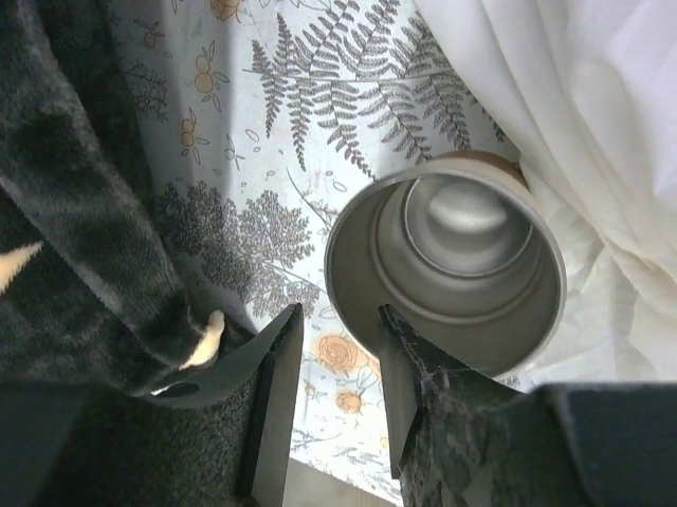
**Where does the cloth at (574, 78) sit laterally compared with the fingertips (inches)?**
Right 2.8 inches.

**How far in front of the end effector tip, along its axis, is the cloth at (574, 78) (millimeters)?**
39 millimeters.

